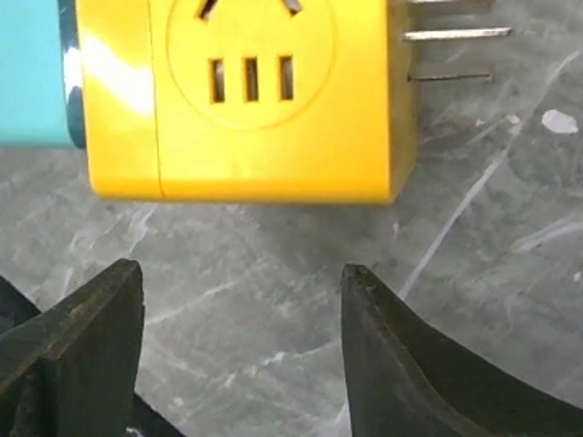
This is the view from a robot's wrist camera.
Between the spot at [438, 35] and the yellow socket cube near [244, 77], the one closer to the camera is the yellow socket cube near [244, 77].
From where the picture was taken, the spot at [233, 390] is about 8.1 inches away.
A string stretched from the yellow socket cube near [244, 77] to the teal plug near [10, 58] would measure 2.5 inches.
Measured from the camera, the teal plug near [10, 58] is 6.1 inches away.
